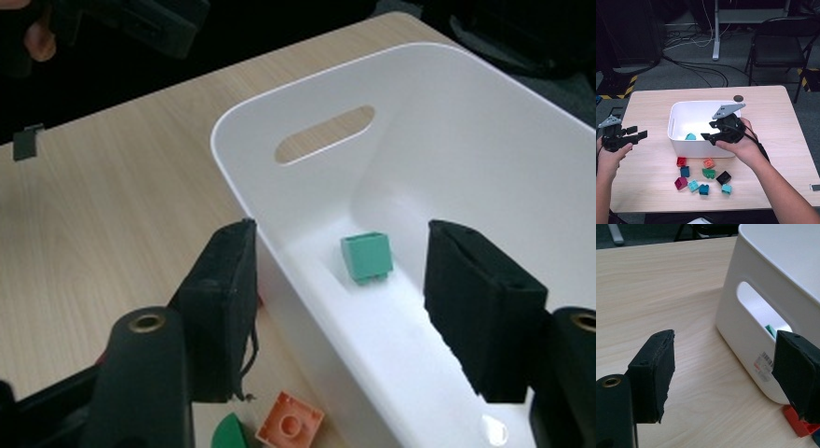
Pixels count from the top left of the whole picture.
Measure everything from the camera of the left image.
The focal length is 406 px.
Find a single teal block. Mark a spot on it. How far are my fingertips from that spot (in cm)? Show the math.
Where the fingertips would meet: pixel (338, 247), depth ≈ 11.2 cm
Single teal block: pixel (367, 256), depth ≈ 30.5 cm
Ahead = object depth - fingertip depth = 30.5 - 11.2 = 19.3 cm
Right of the fingertips ≈ 3.7 cm
Down from the fingertips ≈ 1.8 cm
Total distance = √(ahead² + right² + down²) = √(19.3² + 3.7² + 1.8²) = 19.7 cm
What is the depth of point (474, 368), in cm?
7.9
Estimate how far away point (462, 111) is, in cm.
27.9
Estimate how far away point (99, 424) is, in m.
0.048
